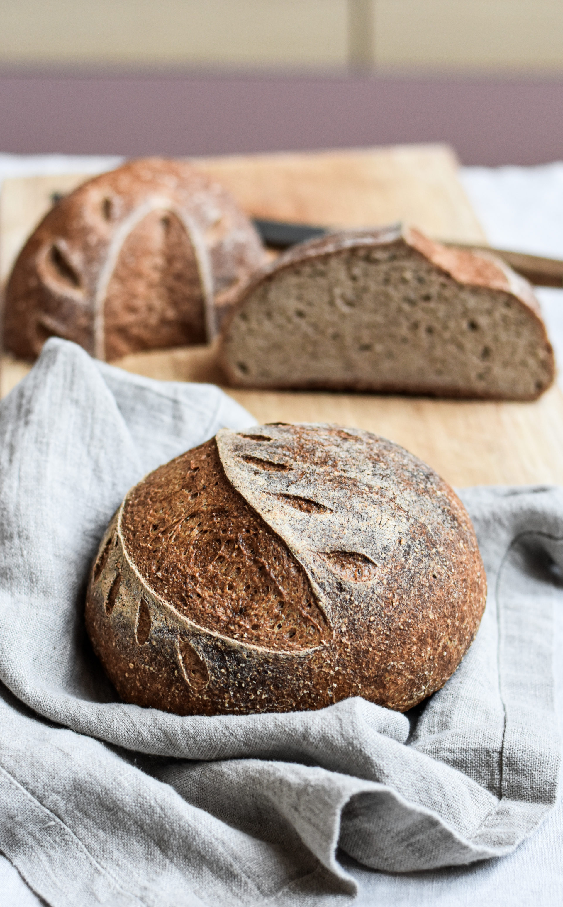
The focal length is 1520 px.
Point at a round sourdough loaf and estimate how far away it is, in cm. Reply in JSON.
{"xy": [285, 576], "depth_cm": 71.6}
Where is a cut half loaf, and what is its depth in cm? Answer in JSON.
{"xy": [389, 321], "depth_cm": 102.2}
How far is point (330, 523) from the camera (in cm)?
72.6
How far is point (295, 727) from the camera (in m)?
0.699
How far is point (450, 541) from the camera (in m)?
0.744
